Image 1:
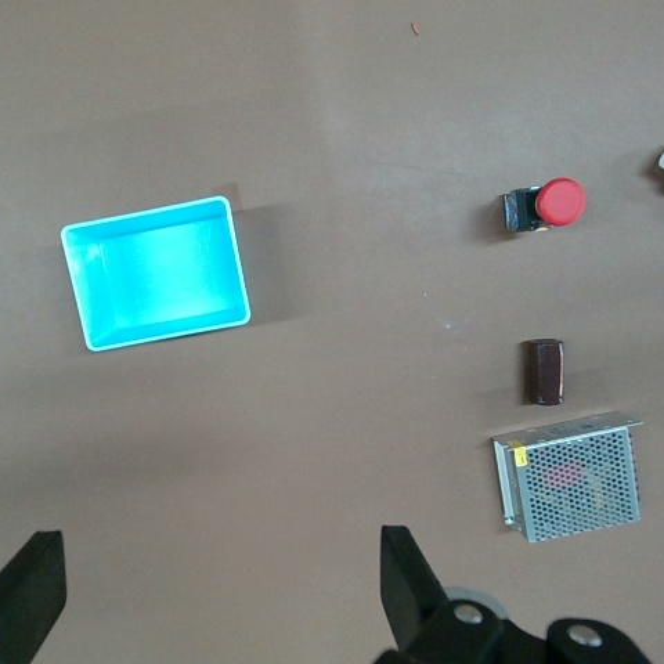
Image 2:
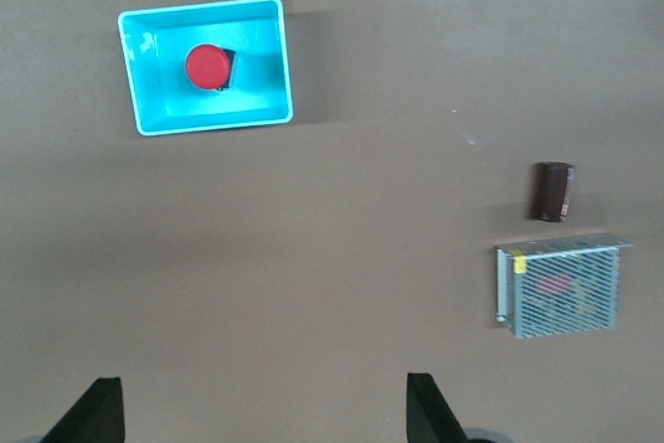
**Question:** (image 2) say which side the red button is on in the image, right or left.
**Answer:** left

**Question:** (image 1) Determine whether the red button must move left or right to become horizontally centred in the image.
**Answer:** left

